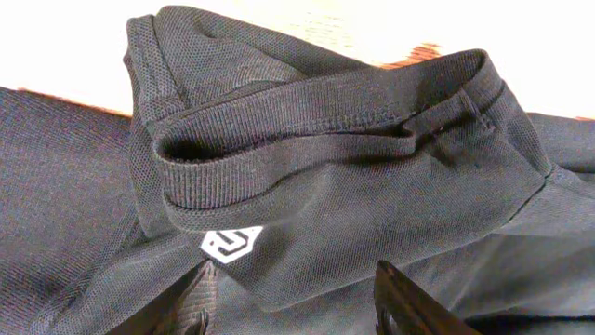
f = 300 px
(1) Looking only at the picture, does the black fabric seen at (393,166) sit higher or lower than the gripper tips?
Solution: Higher
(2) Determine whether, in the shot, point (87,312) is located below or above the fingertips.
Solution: Below
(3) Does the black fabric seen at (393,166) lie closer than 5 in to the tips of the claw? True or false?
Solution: True
